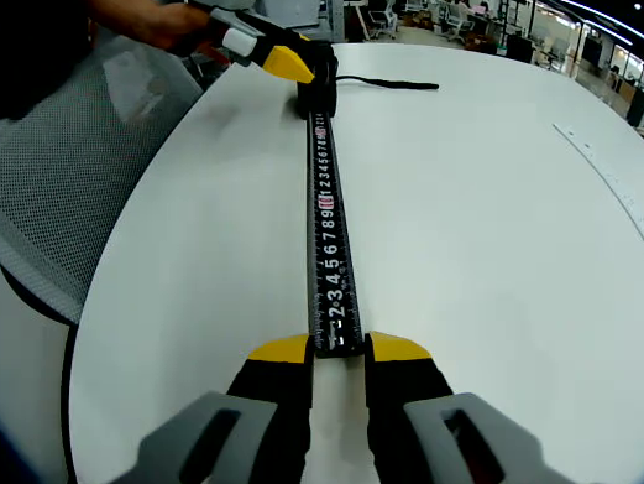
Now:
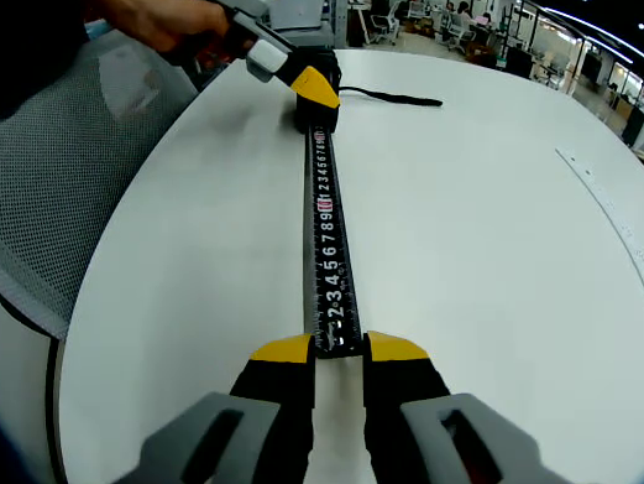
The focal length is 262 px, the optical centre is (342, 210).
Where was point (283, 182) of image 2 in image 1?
[287, 166]
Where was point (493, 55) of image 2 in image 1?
[493, 43]
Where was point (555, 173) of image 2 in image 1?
[555, 148]
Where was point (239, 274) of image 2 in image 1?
[246, 251]
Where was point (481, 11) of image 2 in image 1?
[478, 1]
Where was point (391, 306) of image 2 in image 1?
[394, 274]
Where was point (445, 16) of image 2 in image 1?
[443, 8]
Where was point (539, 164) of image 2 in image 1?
[539, 139]
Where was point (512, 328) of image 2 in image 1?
[518, 294]
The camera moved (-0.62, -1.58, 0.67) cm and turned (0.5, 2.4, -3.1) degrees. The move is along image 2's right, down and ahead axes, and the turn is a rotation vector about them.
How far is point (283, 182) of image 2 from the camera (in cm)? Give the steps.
Same point in image 1: (287, 166)
Lens distortion: small
Corrected for the turn = (287, 166) rotated by (-0.5, -2.4, 3.1) degrees = (278, 165)
Disparity in y = 165 - 182 = -17 px
Pixels from centre = 165 - 210 = -45 px
Depth = (focal length * move down - pixels from centre * move ahead) / disparity = (262 * (-1.58) - (-45) * 0.67) / (-17) = (-413.96 - (-30.15)) / (-17) = -383.81 / (-17) = 22.6 cm
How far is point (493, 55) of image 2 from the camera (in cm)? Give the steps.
Same point in image 1: (493, 43)
Lens distortion: too large to triangulate
Estimated depth ~ 334.4 cm
